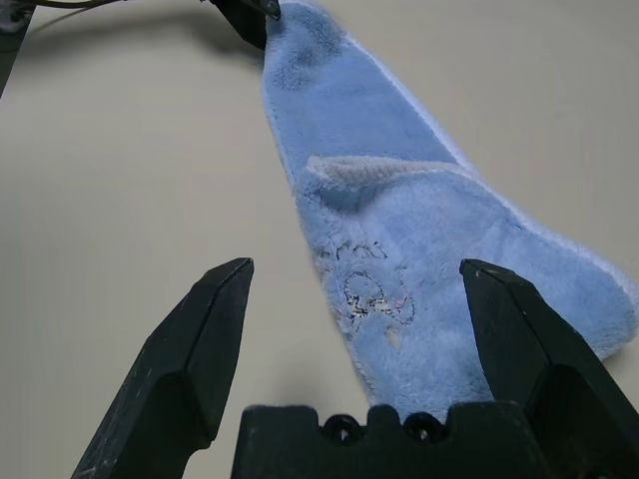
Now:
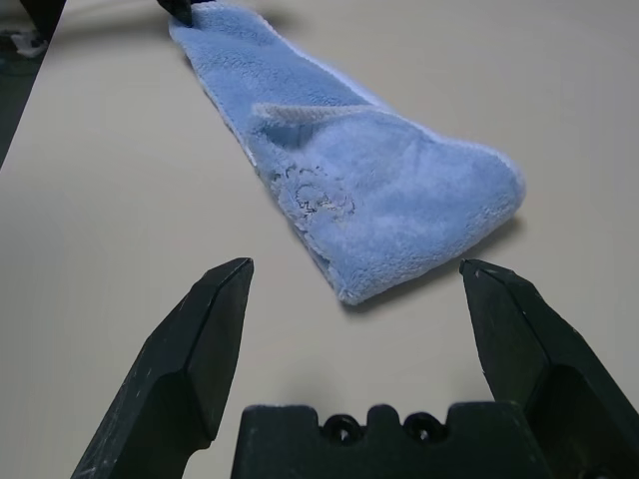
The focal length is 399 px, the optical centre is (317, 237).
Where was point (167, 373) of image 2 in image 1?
on the gripper
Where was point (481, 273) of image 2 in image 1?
on the gripper
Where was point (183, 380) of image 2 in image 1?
on the gripper
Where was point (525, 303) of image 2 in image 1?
on the gripper
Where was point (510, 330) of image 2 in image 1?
on the gripper
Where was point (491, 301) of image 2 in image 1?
on the gripper
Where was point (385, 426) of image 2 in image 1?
on the gripper
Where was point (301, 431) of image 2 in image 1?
on the gripper
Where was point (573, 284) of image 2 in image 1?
out of view
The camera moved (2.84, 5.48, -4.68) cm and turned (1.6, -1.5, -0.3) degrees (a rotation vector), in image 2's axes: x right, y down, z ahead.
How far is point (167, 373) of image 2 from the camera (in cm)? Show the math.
Same point in image 1: it moves with the camera, so can't triangulate
Estimated depth ≈ 7.3 cm
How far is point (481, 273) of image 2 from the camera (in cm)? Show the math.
Same point in image 1: it moves with the camera, so can't triangulate
Estimated depth ≈ 10.9 cm
